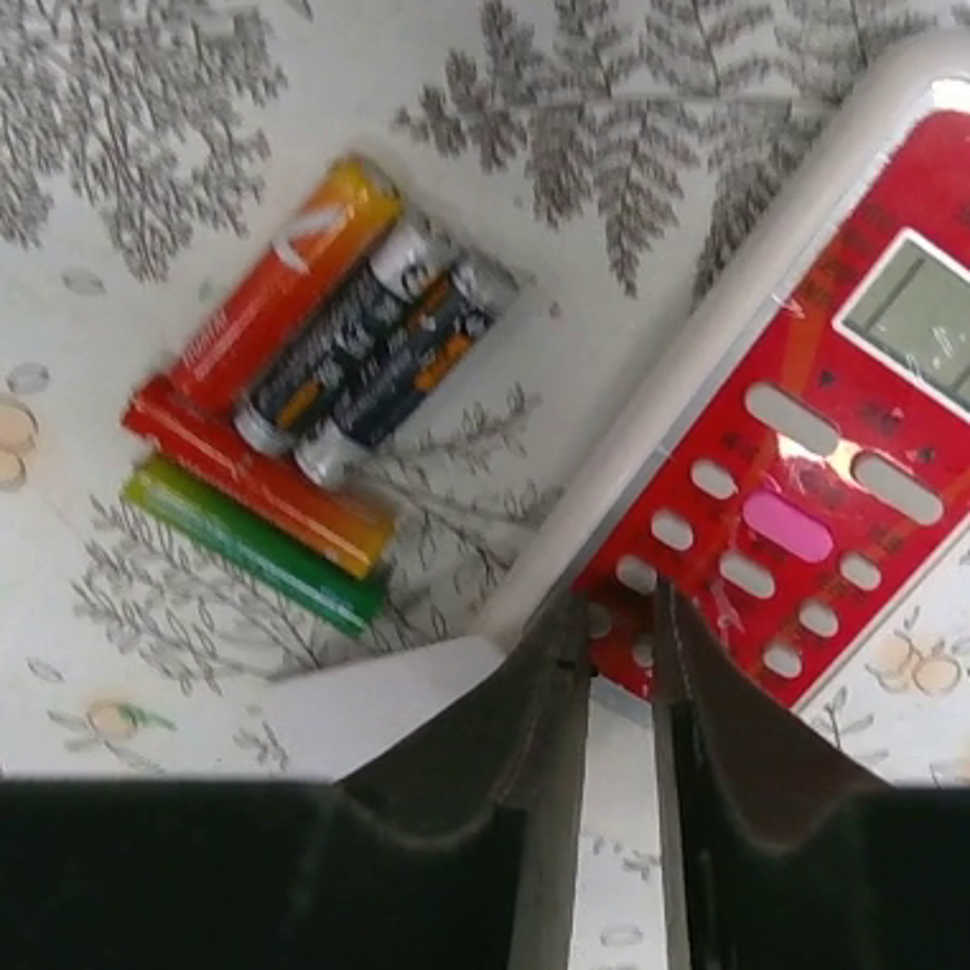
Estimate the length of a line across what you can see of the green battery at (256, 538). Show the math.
True span ~ 4.2 cm
Endpoints: (139, 468), (377, 611)
Apparent span = sqrt((377 - 139)**2 + (611 - 468)**2) = 278 px
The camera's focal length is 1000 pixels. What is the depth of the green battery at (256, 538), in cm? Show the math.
Distance = focal length * true span / apparent span = 1000 * 4.2 / 278 = 15.1 cm
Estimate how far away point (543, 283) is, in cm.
14.7
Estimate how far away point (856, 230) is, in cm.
12.8
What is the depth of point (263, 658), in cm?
17.6
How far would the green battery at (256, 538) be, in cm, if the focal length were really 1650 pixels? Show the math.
Distance = focal length * true span / apparent span = 1650 * 4.2 / 278 = 24.9 cm
